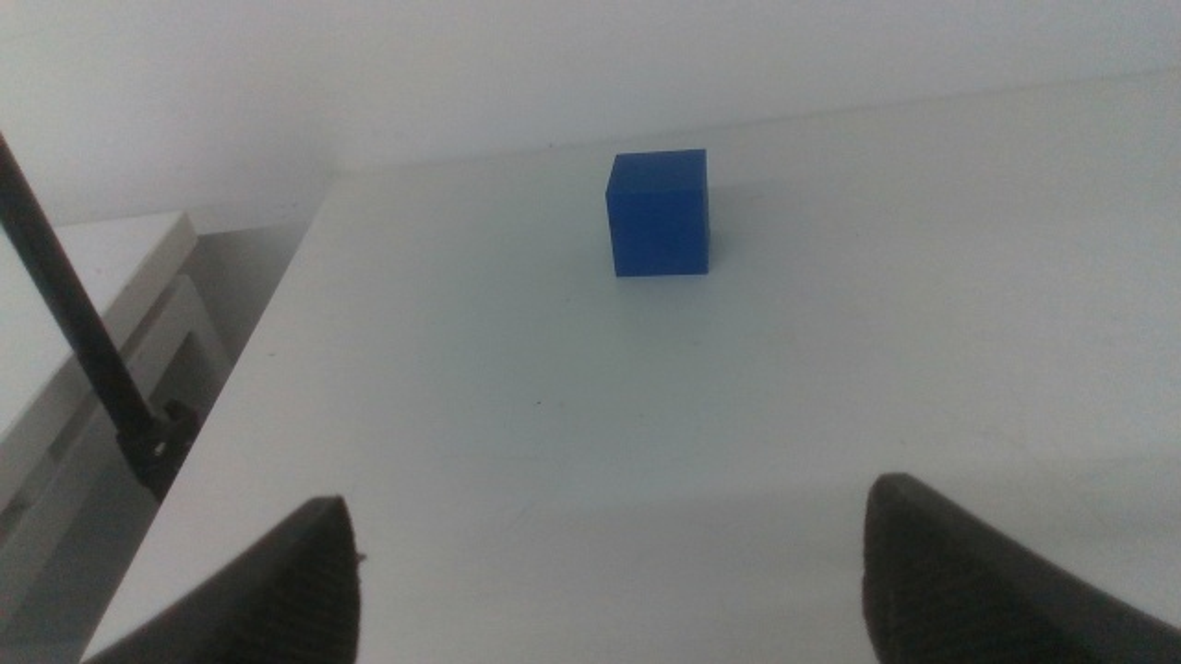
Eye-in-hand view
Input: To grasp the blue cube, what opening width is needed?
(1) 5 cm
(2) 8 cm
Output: 1
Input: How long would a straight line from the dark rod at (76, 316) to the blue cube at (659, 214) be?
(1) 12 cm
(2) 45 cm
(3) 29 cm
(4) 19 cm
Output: 3
